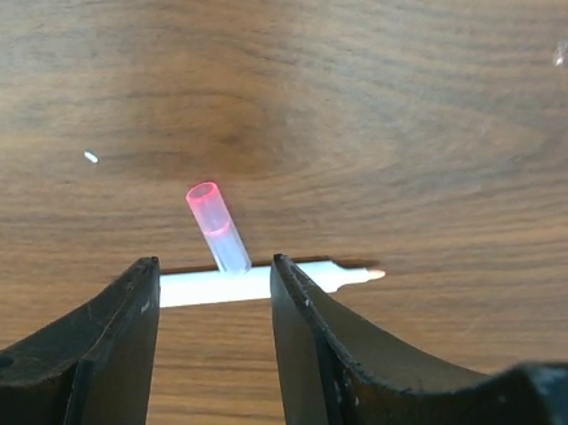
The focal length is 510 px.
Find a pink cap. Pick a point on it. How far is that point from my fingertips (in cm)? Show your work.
Where the fingertips would meet: pixel (213, 269), depth ≈ 14.9 cm
Pink cap: pixel (205, 202), depth ≈ 19.0 cm
Forward = object depth - fingertip depth = 19.0 - 14.9 = 4.1 cm
Right of the fingertips ≈ -0.3 cm
Down from the fingertips ≈ -2.0 cm
Straight-line distance = √(forward² + right² + down²) = √(4.1² + (-0.3)² + (-2.0)²) = 4.6 cm
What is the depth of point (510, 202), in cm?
19.5
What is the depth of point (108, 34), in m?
0.166
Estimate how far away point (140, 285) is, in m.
0.117
